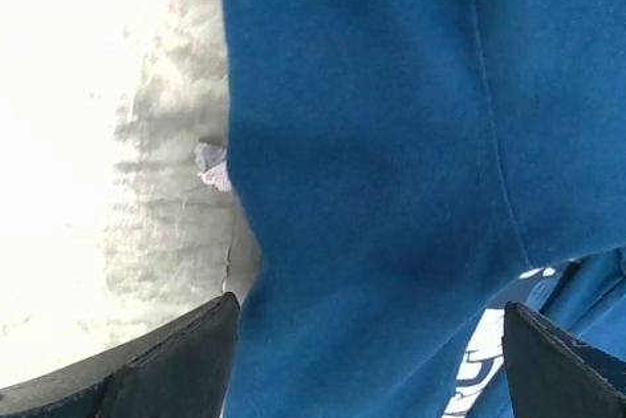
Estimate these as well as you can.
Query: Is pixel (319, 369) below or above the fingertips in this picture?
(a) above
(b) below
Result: (b) below
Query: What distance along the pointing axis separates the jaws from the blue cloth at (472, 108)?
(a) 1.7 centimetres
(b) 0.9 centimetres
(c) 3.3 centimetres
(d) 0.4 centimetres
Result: (c) 3.3 centimetres
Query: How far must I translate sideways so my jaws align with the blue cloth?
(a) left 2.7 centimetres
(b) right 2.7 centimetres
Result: (b) right 2.7 centimetres
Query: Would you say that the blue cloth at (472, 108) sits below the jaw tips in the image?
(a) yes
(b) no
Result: (b) no
